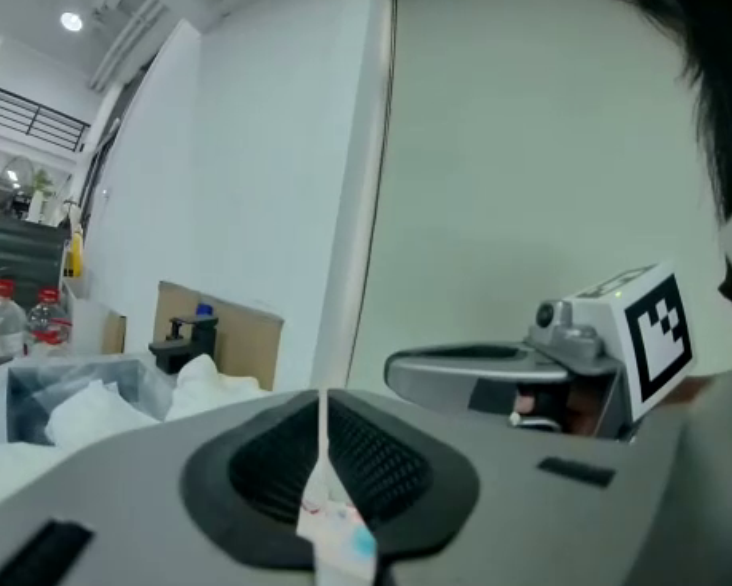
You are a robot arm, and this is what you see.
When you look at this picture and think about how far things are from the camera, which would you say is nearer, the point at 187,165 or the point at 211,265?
The point at 211,265.

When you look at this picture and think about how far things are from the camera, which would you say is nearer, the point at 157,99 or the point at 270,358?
The point at 270,358.

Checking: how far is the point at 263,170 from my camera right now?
56.8 cm.

